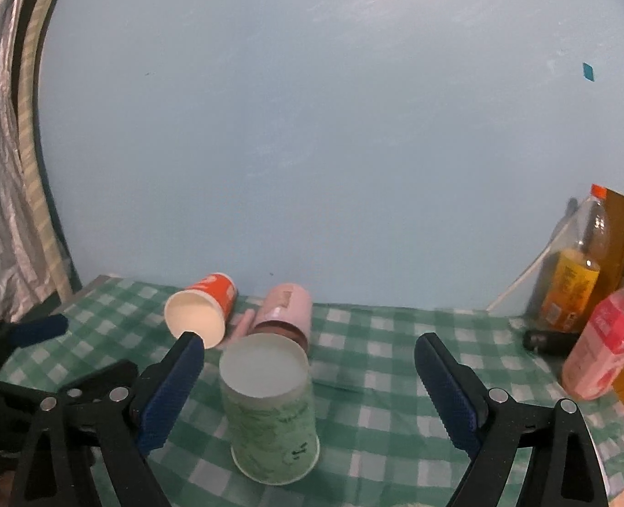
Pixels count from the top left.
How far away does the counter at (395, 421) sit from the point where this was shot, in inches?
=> Approximately 10.2 in.
